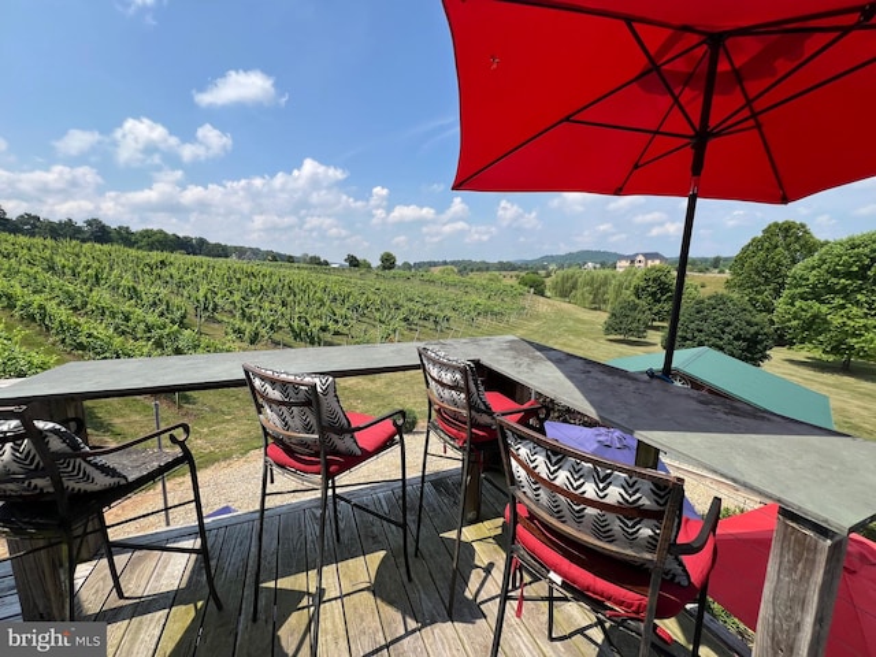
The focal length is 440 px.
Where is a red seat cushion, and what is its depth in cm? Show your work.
Position in the image: (617, 572)
Endpoints: (516, 539), (702, 583)
Size in the image = sqrt((702 - 516)^2 + (583 - 539)^2) = 191 px
Physical size: about 50.7 cm
Distance from the camera = focal length * physical size / size in the image = 440 * 50.7 / 191 = 116.8 cm
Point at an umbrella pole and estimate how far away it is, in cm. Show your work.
Position in the image: (693, 199)
Endpoints: (665, 377), (717, 34)
Size in the image = sqrt((717 - 665)^2 + (377 - 34)^2) = 347 px
Physical size: about 127.1 cm
Distance from the camera = focal length * physical size / size in the image = 440 * 127.1 / 347 = 161.2 cm
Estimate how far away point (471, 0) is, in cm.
138.8
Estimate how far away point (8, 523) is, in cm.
129.7
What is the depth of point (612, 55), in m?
1.596
